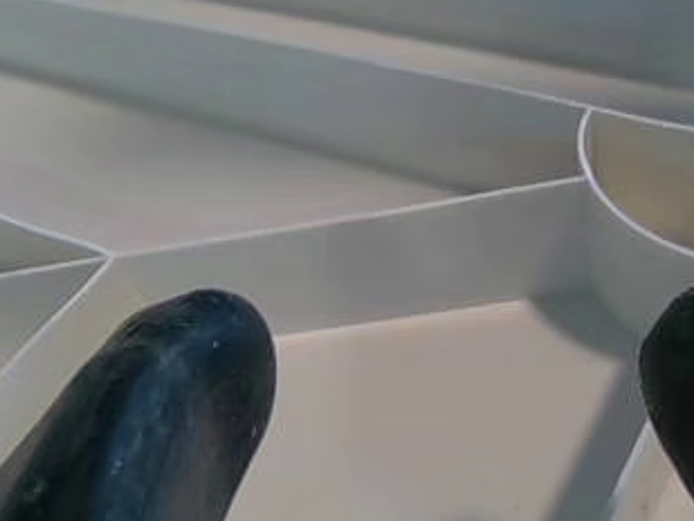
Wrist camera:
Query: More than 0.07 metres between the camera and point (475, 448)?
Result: Yes.
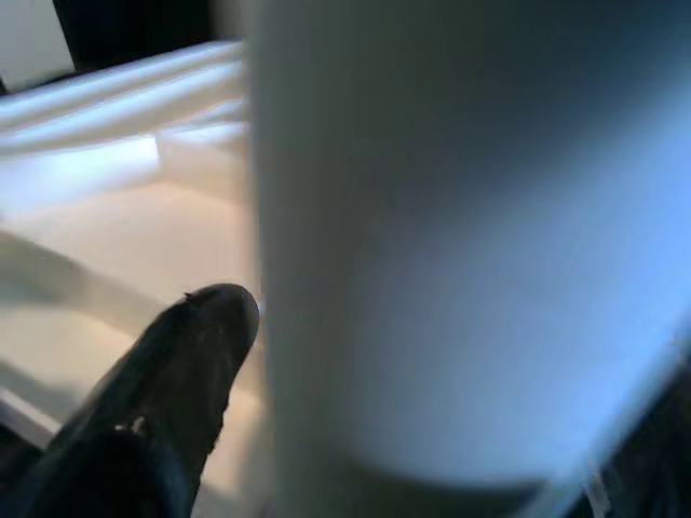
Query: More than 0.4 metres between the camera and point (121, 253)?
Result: No.
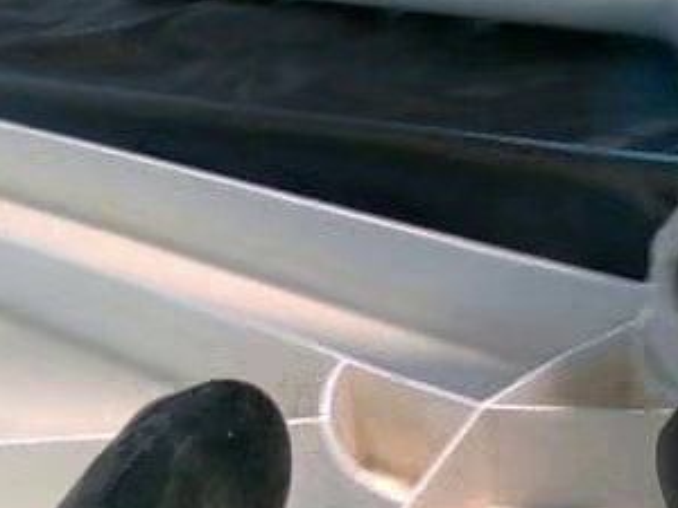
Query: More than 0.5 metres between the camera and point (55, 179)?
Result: No.
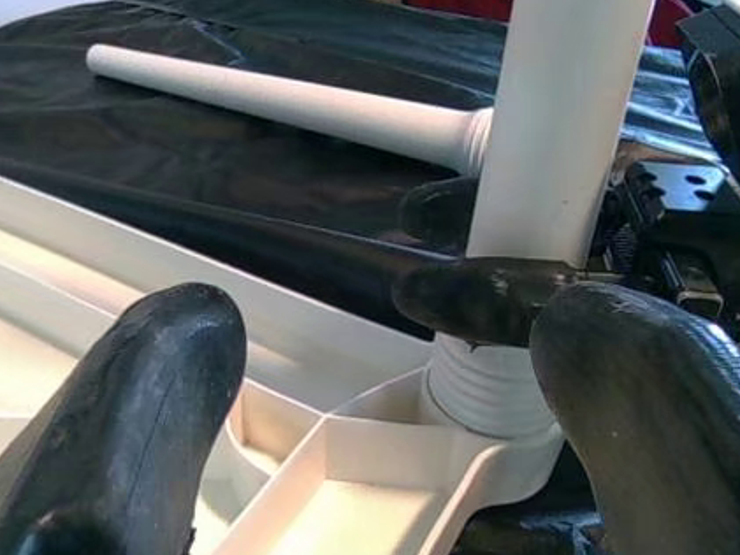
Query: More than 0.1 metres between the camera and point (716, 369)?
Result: No.
